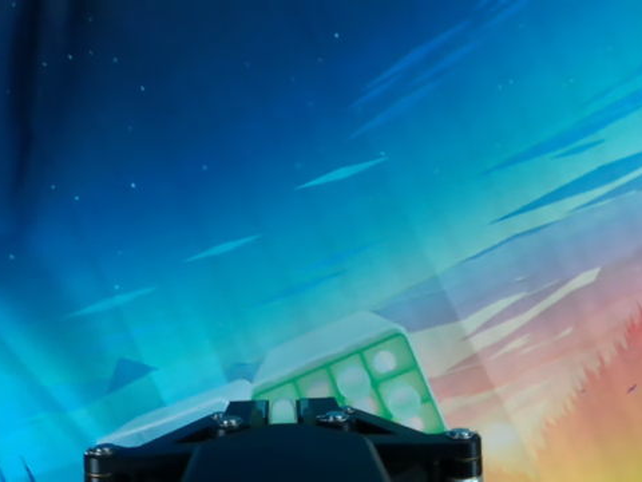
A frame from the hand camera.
(1) Work out how far the spot at pixel (425,159) is from the camera's viewpoint. In centimeters, please. Tell me briefly.
Solution: Estimated at 43.7 centimetres.
(2) I'm wondering how far the spot at pixel (150,145) is from the spot at pixel (425,159). In centimeters, please. Tell me briefly.
Solution: About 19.7 centimetres apart.
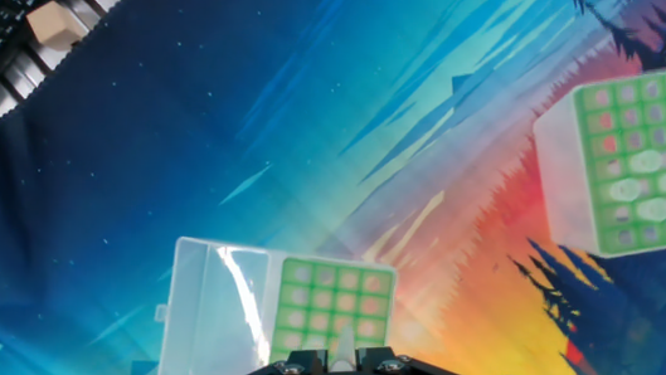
(3) Work out how far the spot at pixel (358,244) is from the camera's viewpoint. In centimeters, please. Tell me briefly.
Solution: Estimated at 55.5 centimetres.
(4) I'm wondering how far the spot at pixel (358,244) is from the spot at pixel (88,63). In centimeters, please. Tell me briefly.
Solution: About 32.7 centimetres apart.
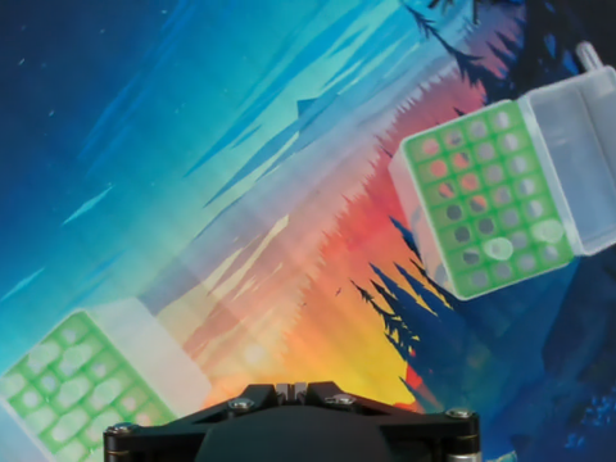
(5) Work out how far the spot at pixel (535,268) is from the camera's viewpoint. In centimeters, please. Tell me briefly.
Solution: Estimated at 41.9 centimetres.
(6) I'm wondering how far the spot at pixel (470,263) is from the spot at pixel (321,26). In centimeters, please. Tell me briefly.
Solution: About 27.9 centimetres apart.
